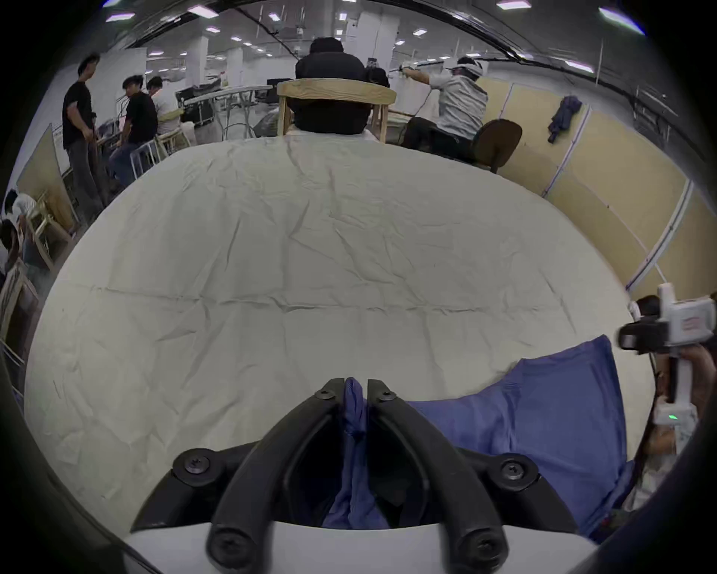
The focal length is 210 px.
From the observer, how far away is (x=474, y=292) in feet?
0.81

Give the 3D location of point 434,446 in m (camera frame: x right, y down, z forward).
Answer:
(0.026, 0.055, 0.058)

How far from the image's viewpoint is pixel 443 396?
0.537 ft

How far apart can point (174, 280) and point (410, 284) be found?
11.05 inches

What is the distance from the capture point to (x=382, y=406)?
3.06 inches

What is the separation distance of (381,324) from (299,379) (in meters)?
0.09

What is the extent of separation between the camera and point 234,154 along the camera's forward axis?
0.45 m

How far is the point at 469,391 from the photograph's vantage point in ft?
0.55

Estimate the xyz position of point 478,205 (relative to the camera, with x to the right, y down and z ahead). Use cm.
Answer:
(29.3, -20.1, 44.1)

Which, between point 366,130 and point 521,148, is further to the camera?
point 521,148

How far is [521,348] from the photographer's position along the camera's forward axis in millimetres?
205

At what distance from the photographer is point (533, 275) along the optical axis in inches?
12.00

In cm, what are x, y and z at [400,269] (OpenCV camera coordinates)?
(5.0, -2.2, 25.1)

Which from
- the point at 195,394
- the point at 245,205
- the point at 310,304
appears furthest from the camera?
the point at 245,205

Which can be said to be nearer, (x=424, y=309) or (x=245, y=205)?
(x=424, y=309)

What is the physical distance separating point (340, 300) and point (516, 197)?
813 mm

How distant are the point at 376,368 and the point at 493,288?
207 mm

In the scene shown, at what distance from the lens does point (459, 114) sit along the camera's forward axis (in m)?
0.99

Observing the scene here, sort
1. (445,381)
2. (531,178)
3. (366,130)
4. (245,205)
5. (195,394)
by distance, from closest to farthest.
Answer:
(195,394) < (445,381) < (245,205) < (366,130) < (531,178)

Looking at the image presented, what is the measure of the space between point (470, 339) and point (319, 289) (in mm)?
169

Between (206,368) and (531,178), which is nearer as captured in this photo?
(206,368)

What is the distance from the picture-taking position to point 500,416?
0.14m

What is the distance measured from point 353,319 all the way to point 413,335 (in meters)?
0.06
